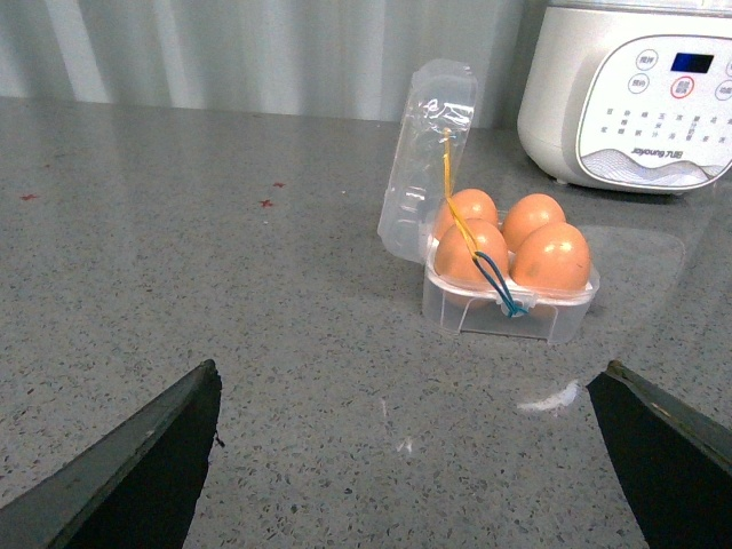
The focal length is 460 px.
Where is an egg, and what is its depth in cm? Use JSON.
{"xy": [553, 260], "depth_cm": 24.6}
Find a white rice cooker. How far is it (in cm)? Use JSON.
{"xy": [626, 105], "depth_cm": 41.1}
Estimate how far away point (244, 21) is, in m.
0.653
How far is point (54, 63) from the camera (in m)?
0.697
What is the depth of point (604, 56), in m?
0.401
